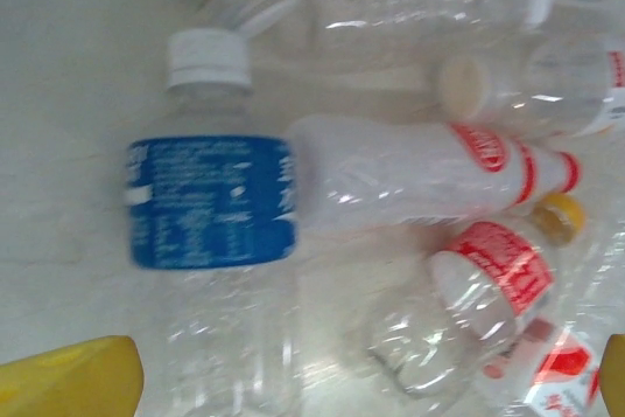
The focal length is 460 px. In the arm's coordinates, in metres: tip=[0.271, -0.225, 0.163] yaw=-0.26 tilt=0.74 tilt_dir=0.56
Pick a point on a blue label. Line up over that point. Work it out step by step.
Blue label: pixel (211, 200)
Going straight down, the gripper lands at: (228, 291)
Gap right in the picture ≈ -0.013 m
Gap up in the picture ≈ 0.035 m
Picture right, in the arm's axes = (cos(yaw), sin(yaw)) = (cos(-0.26), sin(-0.26)) = (0.966, -0.257)
Picture up, in the arm's axes = (-sin(yaw), cos(yaw)) = (0.257, 0.966)
Move = gap right × picture right + gap up × picture up = -0.013 × (0.966, -0.257) + 0.035 × (0.257, 0.966) = (-0.004, 0.037) m
New position = tip + move = (0.271, -0.225) + (-0.004, 0.037) = (0.267, -0.188) m
Distance to move = √((-0.004)² + 0.037²) = 0.037 m
Already lined up (within 0.02 m)? 0.037 ≥ 0.02, so no
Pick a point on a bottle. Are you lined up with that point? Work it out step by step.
Bottle: pixel (571, 83)
Going straight down, the gripper lands at: (228, 291)
Gap right in the picture ≈ 0.187 m
Gap up in the picture ≈ 0.103 m
Picture right, in the arm's axes = (cos(yaw), sin(yaw)) = (cos(-0.26), sin(-0.26)) = (0.966, -0.257)
Picture up, in the arm's axes = (-sin(yaw), cos(yaw)) = (0.257, 0.966)
Move = gap right × picture right + gap up × picture up = 0.187 × (0.966, -0.257) + 0.103 × (0.257, 0.966) = (0.207, 0.051) m
New position = tip + move = (0.271, -0.225) + (0.207, 0.051) = (0.478, -0.174) m
Distance to move = √(0.207² + 0.051²) = 0.213 m
Lined up (within 0.02 m)? 0.213 ≥ 0.02, so no
